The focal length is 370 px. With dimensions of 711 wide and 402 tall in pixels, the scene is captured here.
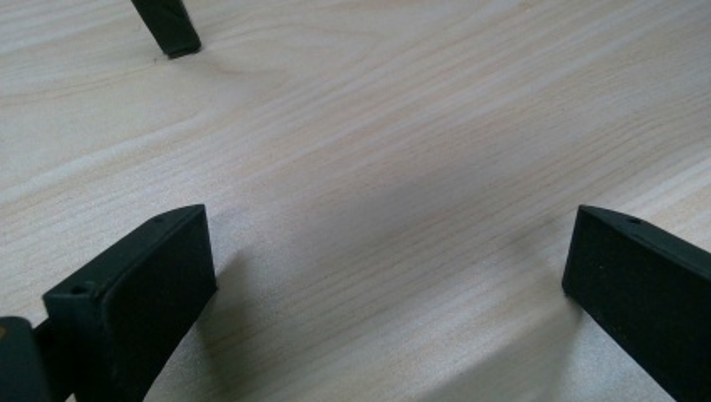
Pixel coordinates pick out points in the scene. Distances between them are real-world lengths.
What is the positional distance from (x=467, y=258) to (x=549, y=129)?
0.061 meters

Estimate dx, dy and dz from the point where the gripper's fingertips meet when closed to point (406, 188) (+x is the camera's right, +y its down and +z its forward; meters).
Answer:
(0.007, -0.012, 0.007)

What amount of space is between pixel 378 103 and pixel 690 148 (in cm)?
11.2

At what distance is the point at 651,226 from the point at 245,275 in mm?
101

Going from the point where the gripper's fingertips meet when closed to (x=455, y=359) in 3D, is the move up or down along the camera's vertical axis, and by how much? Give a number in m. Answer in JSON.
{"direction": "down", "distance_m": 0.035}

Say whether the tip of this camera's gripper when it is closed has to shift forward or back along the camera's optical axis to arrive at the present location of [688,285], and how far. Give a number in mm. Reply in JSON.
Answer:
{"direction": "back", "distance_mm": 51}

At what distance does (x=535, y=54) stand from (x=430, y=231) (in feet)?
0.309

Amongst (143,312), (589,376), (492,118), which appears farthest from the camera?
(492,118)

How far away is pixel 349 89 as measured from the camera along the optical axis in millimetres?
139

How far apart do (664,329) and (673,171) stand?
84 millimetres

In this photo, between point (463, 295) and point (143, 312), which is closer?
point (143, 312)

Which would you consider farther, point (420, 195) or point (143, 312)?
point (420, 195)

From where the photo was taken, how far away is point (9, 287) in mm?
103

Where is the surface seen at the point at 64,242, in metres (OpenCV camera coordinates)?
(-0.088, 0.012, 0.109)

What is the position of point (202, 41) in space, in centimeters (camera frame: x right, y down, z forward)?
(-6.3, -6.6, 14.8)

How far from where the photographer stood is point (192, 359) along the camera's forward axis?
9.6 centimetres

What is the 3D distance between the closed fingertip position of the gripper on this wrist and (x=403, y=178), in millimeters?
18

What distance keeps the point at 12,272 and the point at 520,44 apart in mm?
196

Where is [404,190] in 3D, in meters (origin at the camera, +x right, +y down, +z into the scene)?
(0.016, -0.004, 0.120)

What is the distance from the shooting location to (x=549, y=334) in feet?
0.329

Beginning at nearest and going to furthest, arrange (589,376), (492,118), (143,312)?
1. (143,312)
2. (589,376)
3. (492,118)

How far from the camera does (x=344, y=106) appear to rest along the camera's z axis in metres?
0.135

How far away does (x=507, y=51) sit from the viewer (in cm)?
15.0

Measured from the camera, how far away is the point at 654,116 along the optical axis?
135 millimetres

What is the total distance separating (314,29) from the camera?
0.502ft

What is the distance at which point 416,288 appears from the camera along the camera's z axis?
0.345ft
